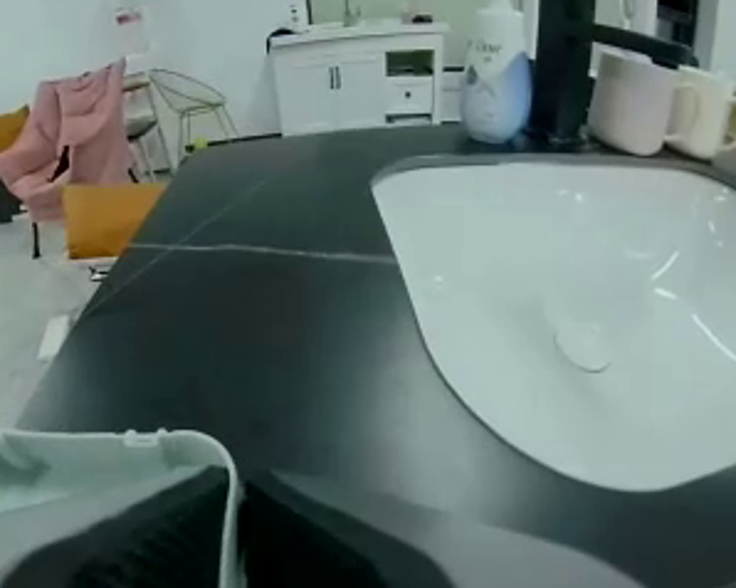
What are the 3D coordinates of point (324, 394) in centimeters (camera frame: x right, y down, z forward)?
(-1.6, 4.0, 14.7)

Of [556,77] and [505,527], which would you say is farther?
[556,77]

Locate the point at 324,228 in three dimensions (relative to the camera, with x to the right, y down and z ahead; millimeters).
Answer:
(-27, -43, 244)

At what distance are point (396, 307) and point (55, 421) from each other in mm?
168

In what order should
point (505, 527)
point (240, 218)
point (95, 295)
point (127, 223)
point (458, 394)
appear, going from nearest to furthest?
point (505, 527)
point (458, 394)
point (95, 295)
point (240, 218)
point (127, 223)

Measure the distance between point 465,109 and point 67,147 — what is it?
2.088m

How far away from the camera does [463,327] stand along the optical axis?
0.352m

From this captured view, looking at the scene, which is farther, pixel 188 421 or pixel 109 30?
pixel 109 30

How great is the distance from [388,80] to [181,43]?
141.9cm

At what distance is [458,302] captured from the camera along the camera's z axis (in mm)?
362

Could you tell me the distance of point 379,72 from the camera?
2.053m

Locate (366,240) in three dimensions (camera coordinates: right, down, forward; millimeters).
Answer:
(0, -32, 233)

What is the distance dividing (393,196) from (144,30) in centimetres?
265.3

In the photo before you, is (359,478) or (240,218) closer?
(359,478)

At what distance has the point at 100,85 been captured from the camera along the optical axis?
4.852 feet

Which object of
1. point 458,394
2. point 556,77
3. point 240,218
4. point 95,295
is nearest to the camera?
point 458,394

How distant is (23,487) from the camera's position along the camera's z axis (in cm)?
9.0

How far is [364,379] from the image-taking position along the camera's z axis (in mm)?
154

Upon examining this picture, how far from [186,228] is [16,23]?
3278 mm

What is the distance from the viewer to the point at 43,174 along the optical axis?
1.346 m

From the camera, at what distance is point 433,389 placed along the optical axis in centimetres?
15.2

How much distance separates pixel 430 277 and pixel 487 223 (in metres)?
0.076

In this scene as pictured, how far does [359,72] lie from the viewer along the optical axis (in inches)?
79.85
